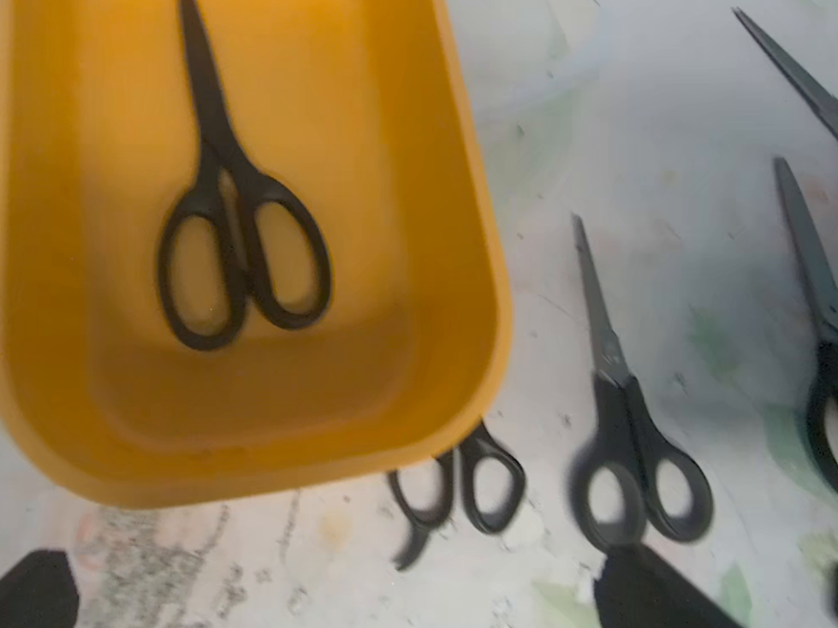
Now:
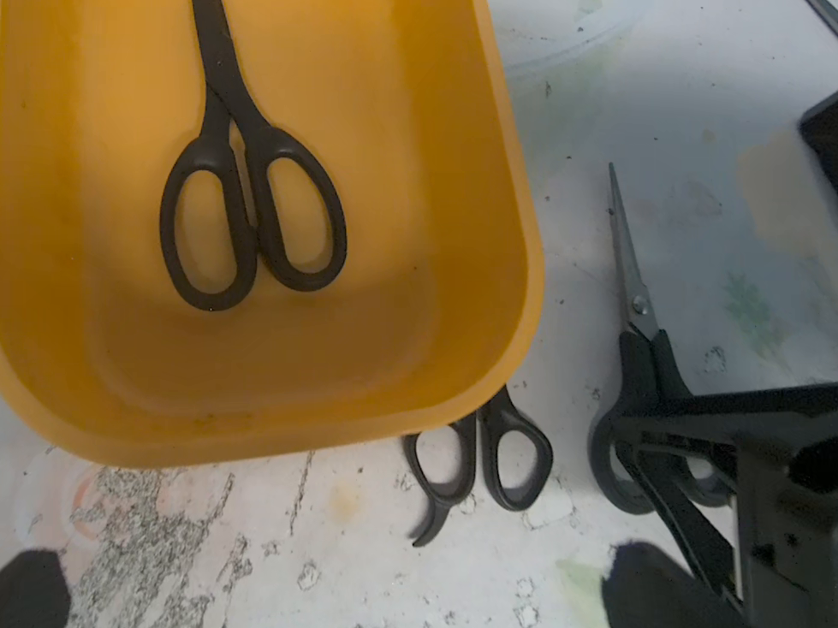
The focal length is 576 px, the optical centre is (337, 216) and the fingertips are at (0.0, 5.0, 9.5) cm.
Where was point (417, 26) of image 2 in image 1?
[394, 77]
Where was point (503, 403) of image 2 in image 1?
[479, 433]
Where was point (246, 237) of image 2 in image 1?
[237, 279]
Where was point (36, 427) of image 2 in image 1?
[40, 466]
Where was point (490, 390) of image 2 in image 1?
[467, 425]
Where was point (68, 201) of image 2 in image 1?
[69, 248]
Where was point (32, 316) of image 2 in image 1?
[37, 359]
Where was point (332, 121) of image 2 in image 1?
[316, 167]
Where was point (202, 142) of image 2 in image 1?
[196, 190]
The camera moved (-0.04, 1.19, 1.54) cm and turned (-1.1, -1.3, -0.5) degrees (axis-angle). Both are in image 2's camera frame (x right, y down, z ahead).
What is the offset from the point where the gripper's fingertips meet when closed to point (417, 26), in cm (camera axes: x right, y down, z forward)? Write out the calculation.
Match in image 1: (394, 77)
Lens distortion: small
Without the rotation = (394, 77) rotated by (1.1, 1.3, 0.5) degrees = (409, 65)
Parallax in y = 65 - 26 = 39 px
Pixels from centre = 65 - 216 = -151 px
Depth = (focal length * move down - pixels from centre * move ahead) / parallax = (576 * 1.19 - (-151) * 1.54) / 39 = (685.44 - (-232.54)) / 39 = 917.98 / 39 = 23.5 cm
Right of the camera ~ 3.2 cm
Down from the camera ~ -7.3 cm
Offset = (right, down, depth) - fingertips = (3.2, -7.3, 23.5) - (0.0, 5.0, 9.5) = (3.2, -12.3, 14.0) cm
Would the fingertips close on that exact spot? no
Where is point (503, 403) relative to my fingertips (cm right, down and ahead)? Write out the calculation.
Match in image 1: (479, 433)
Lens distortion: small, but non-square pixels can throw off triangulation
Estimated depth ~ 22.3 cm
Right of the camera ~ 6.4 cm
Down from the camera ~ 6.8 cm
Offset = (right, down, depth) - fingertips = (6.4, 6.8, 22.3) - (0.0, 5.0, 9.5) = (6.4, 1.8, 12.8) cm
Would the fingertips close on that exact spot? no
